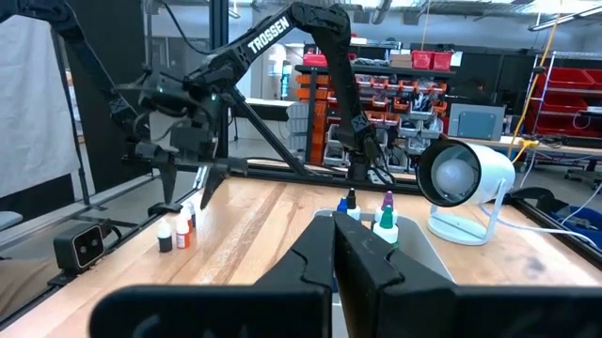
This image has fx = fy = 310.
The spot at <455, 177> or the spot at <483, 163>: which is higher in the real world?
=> The spot at <483, 163>.
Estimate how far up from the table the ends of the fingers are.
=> 0.202 m.
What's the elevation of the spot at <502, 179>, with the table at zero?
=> 0.117 m.
